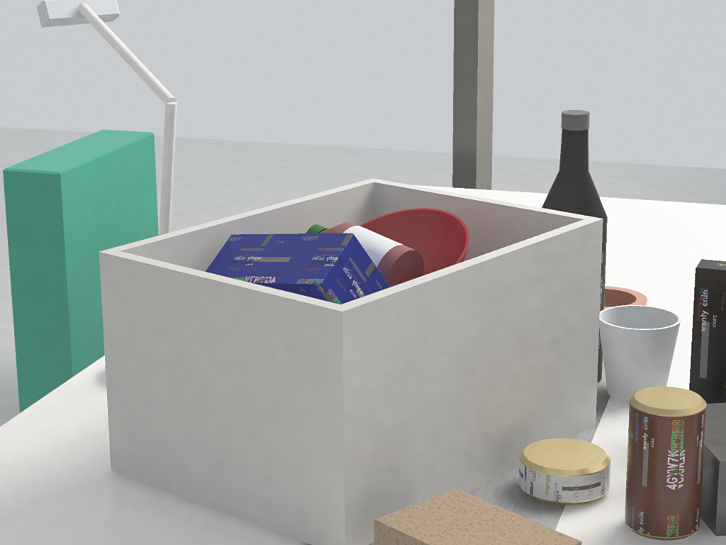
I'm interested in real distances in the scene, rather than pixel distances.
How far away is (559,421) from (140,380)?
1.389 feet

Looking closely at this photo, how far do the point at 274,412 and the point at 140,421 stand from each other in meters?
0.18

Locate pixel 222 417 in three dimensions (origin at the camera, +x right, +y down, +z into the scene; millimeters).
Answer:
(-125, 130, 1437)

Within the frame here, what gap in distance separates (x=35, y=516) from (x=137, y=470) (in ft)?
0.37

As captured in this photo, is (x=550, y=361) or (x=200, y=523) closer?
(x=200, y=523)

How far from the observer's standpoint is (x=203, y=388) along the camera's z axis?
4.742 ft

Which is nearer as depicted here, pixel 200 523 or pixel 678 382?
pixel 200 523

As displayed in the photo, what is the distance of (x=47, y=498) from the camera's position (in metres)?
1.50

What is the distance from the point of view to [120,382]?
59.85 inches

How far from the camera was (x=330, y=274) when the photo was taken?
1.45 m

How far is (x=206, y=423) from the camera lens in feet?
4.77

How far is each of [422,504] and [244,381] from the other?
19.0 cm

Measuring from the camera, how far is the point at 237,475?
1.44m

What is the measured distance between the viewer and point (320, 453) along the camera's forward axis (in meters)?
1.37

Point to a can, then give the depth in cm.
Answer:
(665, 463), 138.0 cm

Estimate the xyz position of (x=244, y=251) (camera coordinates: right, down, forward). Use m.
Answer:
(-0.114, -0.020, 1.548)

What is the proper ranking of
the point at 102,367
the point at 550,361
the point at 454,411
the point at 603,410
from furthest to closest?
the point at 102,367, the point at 603,410, the point at 550,361, the point at 454,411

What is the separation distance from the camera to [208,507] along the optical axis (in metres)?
1.48
